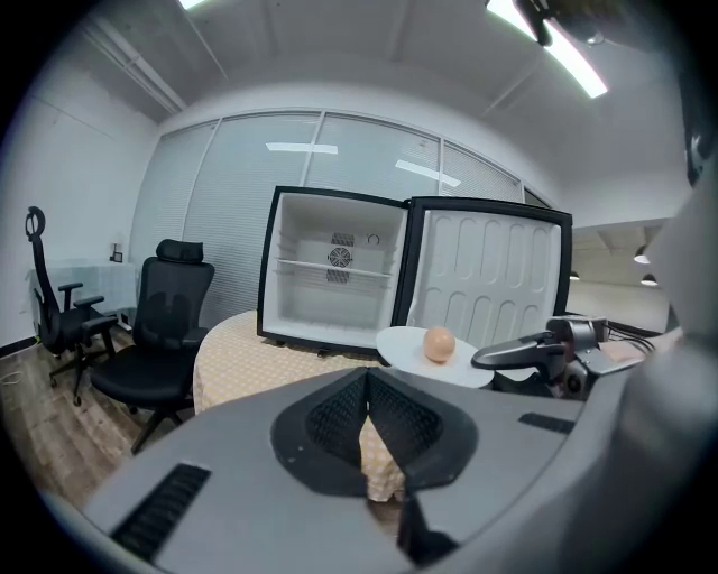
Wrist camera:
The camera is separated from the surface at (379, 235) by 67 cm.
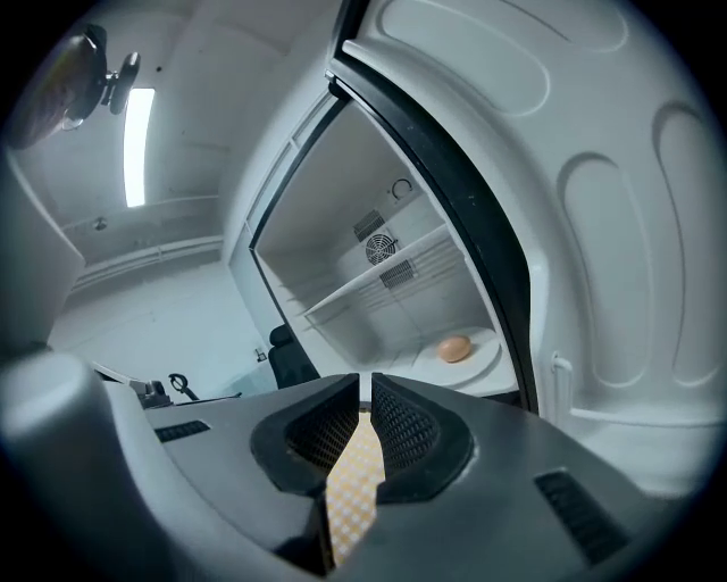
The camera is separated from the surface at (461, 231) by 11 cm.
